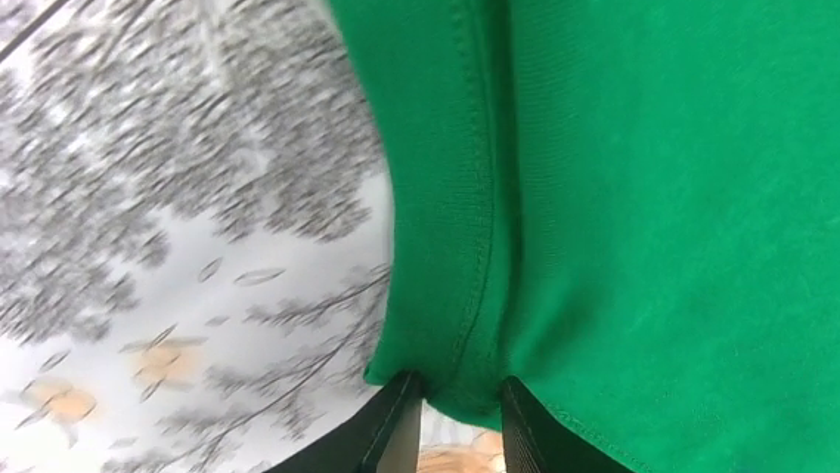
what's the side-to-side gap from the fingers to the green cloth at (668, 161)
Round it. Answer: 4 cm right
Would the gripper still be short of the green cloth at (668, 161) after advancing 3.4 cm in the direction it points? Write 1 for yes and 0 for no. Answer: 0
